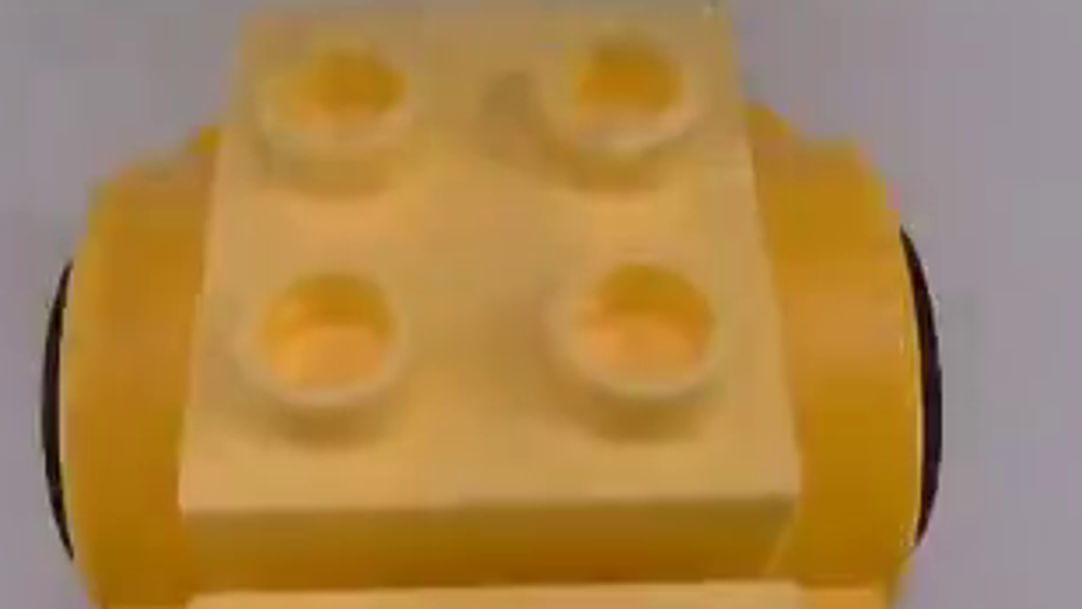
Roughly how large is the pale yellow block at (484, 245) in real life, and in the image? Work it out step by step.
Actual size ~ 3.2 cm
Edges: (481, 5), (490, 582)
Apparent size = sqrt((490 - 481)**2 + (582 - 5)**2) = 577 px
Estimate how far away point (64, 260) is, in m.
0.135
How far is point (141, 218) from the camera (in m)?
0.082
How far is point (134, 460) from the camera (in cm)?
7.8
